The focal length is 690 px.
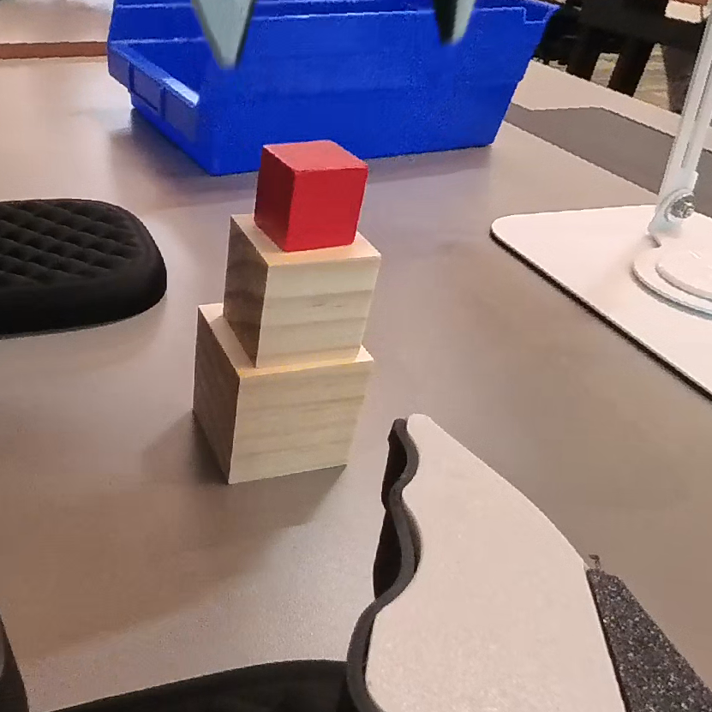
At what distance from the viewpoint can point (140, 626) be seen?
0.640ft

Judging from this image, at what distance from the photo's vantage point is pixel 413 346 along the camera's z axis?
14.47 inches

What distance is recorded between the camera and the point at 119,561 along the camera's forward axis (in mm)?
214

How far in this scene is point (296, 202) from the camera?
218 millimetres

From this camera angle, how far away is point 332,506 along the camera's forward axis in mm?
259

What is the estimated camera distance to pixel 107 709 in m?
0.16

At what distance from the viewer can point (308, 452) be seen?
0.27 meters

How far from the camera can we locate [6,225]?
0.37 m

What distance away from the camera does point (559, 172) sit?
63.6 centimetres
